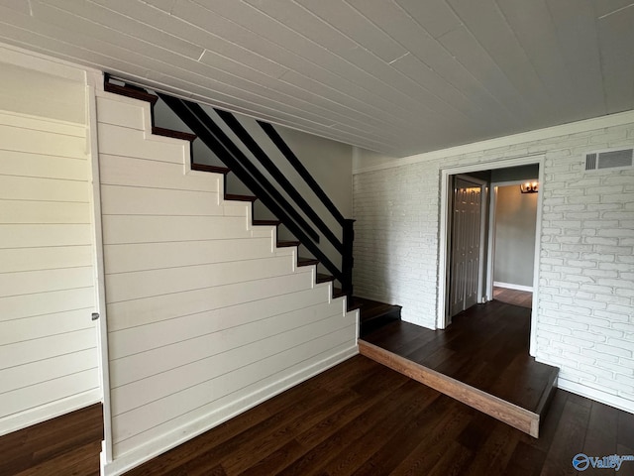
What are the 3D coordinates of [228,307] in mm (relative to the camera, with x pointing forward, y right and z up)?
(2027, -703, -554)

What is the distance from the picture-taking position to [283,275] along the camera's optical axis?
7.78 ft

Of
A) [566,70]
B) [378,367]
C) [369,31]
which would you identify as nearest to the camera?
[369,31]

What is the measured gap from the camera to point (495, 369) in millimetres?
2516

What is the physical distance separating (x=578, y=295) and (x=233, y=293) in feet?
10.2

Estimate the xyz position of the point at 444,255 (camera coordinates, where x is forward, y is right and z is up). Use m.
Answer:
(3.38, 1.68, -0.23)

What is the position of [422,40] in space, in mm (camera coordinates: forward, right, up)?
(1254, 518, 970)

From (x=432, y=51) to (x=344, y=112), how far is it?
2.88ft

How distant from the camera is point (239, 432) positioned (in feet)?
6.38

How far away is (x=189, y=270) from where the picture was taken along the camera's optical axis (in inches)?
71.9

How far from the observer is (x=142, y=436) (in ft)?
5.52

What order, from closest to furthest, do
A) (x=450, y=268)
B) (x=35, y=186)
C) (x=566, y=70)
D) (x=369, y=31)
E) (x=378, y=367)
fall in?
(x=369, y=31) → (x=566, y=70) → (x=35, y=186) → (x=378, y=367) → (x=450, y=268)

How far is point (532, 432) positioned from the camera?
1.91m

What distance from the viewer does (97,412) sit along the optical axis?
217cm

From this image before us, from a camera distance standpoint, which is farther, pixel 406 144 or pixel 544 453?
pixel 406 144

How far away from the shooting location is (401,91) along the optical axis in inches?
69.2

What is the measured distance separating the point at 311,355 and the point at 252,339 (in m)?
0.76

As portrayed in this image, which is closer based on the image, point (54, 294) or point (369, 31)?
point (369, 31)

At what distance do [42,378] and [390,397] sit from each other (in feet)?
9.55

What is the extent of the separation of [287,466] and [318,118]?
8.63 ft

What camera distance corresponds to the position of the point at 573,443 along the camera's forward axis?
1846 millimetres

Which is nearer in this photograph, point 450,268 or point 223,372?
point 223,372

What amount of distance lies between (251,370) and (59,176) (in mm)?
2247
